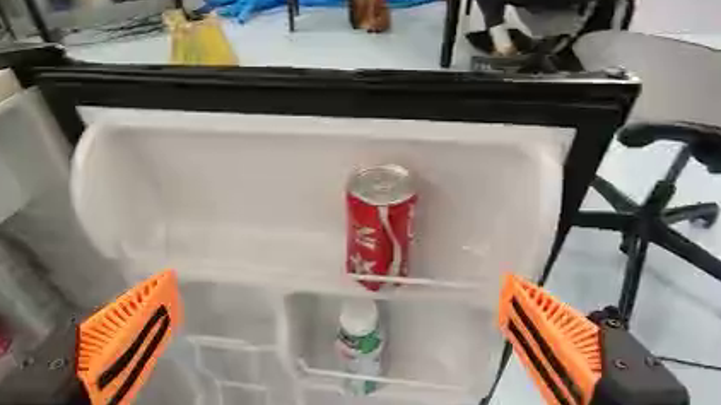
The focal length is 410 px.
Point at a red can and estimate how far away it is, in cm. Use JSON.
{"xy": [380, 192], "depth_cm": 30.5}
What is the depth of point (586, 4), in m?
1.71
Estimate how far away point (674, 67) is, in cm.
88.3
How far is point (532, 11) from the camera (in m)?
1.73
